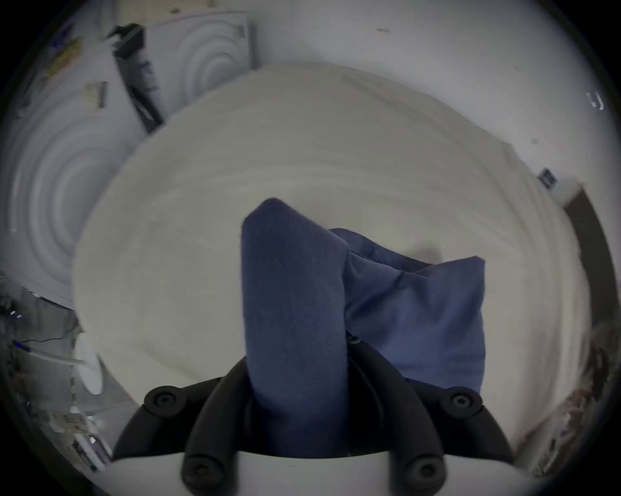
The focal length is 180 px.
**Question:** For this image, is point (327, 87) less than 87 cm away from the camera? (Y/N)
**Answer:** Y

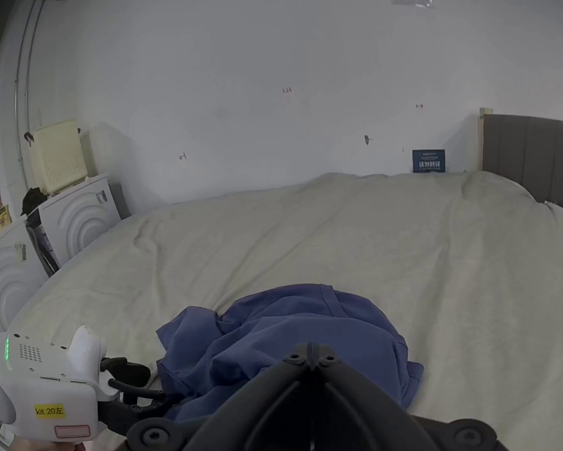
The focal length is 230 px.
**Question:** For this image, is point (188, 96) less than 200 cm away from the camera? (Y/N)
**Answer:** Y

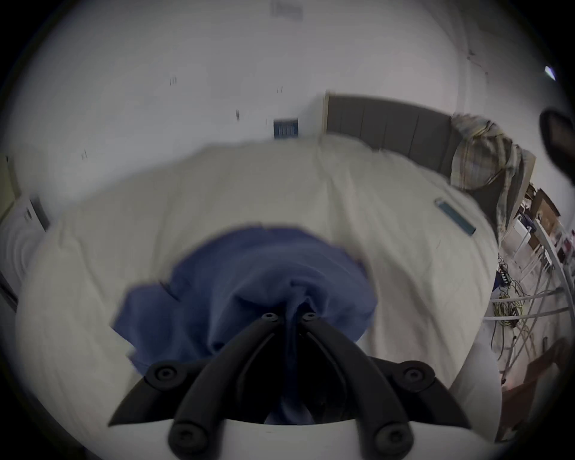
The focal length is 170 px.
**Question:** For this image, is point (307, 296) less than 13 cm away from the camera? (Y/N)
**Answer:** Y

